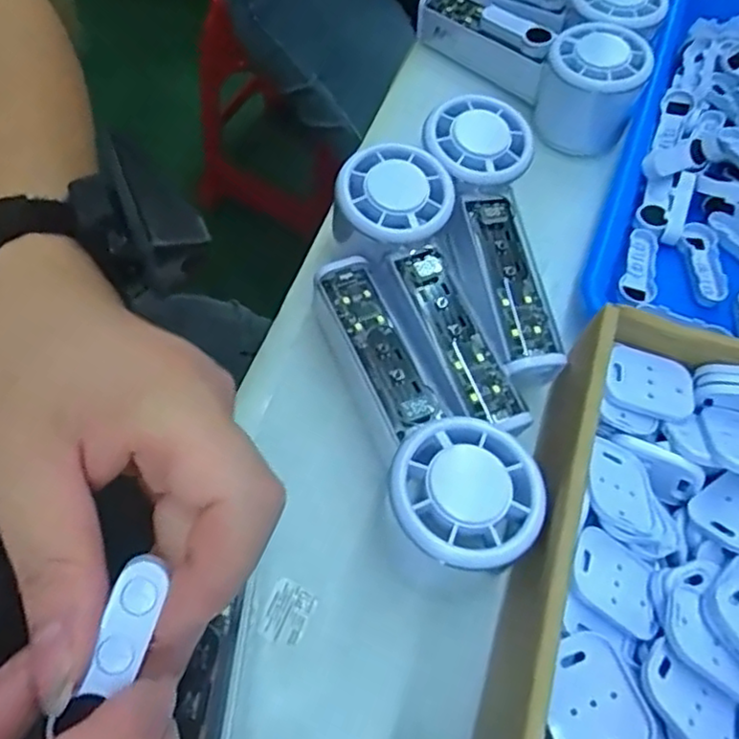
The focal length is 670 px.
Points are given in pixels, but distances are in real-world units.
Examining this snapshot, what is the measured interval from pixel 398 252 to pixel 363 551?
137 mm

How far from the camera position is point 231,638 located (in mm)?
252

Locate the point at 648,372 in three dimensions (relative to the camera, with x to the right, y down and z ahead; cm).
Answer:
(12.0, 0.0, 30.3)

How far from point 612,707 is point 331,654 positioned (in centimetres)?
10.6

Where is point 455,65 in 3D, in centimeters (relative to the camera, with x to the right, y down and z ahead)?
(5.8, -20.9, 44.3)

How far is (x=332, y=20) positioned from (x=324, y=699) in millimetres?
733

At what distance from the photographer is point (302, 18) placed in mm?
757

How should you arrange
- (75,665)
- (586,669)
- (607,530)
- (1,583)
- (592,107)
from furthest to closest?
(592,107) → (1,583) → (607,530) → (586,669) → (75,665)

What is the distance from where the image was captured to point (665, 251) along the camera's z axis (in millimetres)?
388

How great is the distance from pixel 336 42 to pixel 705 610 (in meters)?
0.71

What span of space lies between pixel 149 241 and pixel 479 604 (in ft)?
0.65

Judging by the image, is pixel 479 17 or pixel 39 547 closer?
pixel 39 547

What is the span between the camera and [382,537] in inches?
11.98

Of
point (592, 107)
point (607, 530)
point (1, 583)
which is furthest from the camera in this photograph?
point (592, 107)

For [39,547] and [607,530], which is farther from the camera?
[607,530]

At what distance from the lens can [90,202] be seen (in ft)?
0.78

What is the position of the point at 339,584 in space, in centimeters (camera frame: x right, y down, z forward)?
(-1.4, 9.0, 29.6)

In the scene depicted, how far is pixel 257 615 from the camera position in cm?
28.9

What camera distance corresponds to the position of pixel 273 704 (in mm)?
279

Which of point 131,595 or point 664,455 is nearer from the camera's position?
point 131,595

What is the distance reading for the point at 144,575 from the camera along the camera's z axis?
18.2 centimetres

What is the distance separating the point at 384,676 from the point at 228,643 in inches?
2.70

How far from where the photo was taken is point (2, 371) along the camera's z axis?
0.631 ft
